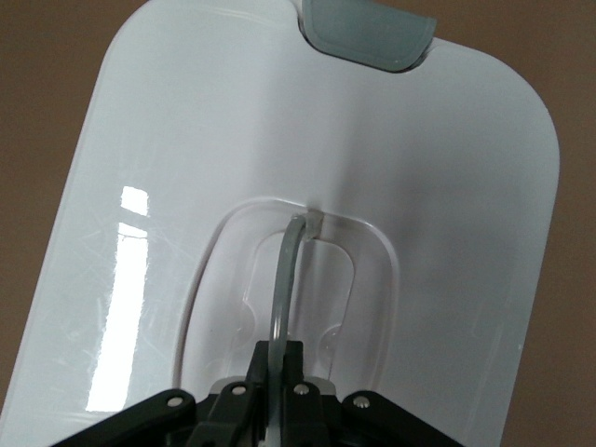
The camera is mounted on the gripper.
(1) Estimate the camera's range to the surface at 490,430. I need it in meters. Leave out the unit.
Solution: 0.220
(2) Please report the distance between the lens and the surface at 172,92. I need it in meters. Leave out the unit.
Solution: 0.214
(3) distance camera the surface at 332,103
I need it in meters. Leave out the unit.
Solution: 0.219
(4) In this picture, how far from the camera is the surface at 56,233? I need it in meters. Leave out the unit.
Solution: 0.200
